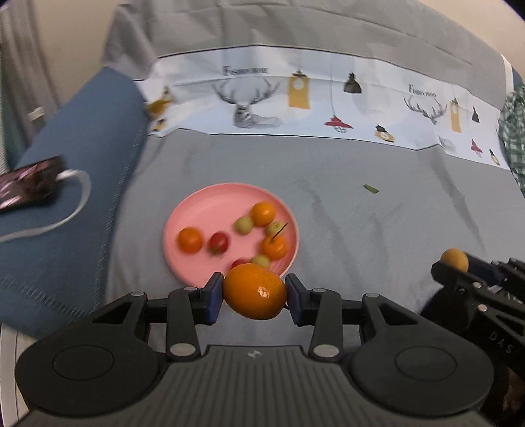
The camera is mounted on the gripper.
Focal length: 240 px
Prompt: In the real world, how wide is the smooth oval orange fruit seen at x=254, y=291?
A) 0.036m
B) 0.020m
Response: A

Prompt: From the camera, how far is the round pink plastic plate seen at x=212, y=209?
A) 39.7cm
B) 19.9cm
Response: A

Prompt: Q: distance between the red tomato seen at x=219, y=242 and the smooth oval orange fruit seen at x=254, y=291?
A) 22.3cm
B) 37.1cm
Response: A

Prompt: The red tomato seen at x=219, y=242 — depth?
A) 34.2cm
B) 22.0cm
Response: A

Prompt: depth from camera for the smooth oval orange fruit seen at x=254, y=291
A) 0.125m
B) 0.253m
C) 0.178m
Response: A

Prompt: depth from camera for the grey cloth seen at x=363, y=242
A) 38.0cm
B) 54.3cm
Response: A

